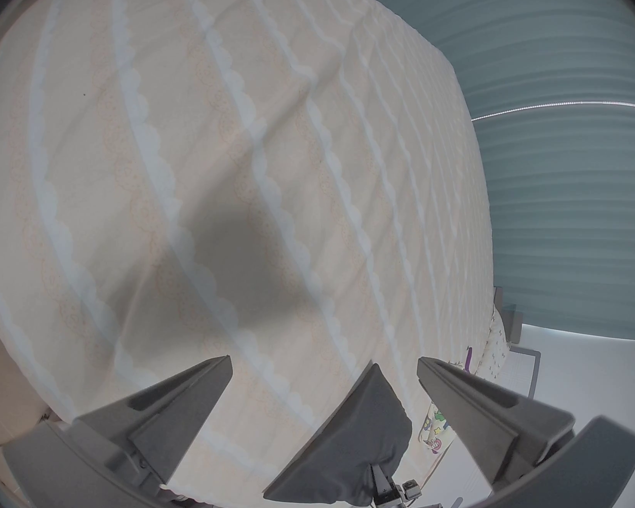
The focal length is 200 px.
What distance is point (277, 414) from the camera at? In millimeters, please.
152 mm
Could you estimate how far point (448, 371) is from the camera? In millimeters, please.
63 mm
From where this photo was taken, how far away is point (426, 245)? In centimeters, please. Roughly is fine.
31 cm
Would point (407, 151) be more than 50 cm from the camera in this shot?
no
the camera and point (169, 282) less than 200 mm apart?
yes
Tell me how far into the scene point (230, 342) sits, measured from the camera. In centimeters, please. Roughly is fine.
13 cm
